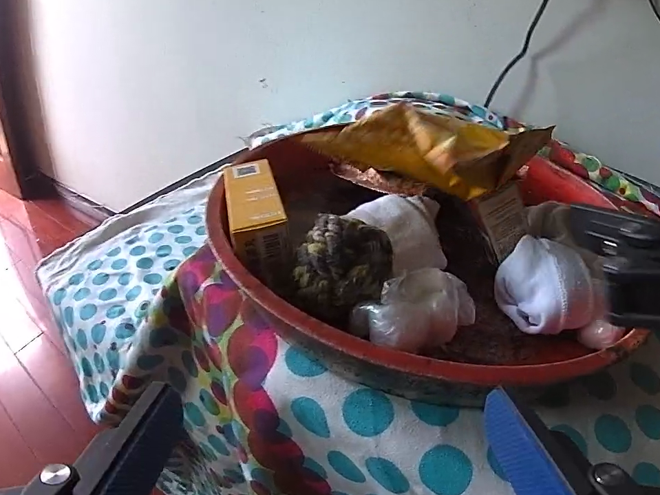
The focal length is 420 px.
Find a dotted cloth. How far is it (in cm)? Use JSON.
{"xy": [408, 451], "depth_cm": 17.2}
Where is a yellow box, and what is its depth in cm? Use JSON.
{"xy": [257, 218], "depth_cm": 21.9}
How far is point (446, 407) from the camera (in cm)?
18.9
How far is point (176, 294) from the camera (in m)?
0.281
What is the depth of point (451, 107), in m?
0.515
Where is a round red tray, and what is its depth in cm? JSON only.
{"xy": [270, 313], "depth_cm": 19.0}
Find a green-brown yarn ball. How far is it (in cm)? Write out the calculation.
Position in the image: (343, 259)
Edge pixels: (298, 247), (382, 289)
Size in pixels = √((382 − 298)² + (289 − 247)²) = 94 px
Physical size ≈ 4.6 cm
Depth = focal length × physical size / size in pixels = 420 × 4.6 / 94 = 20.6 cm
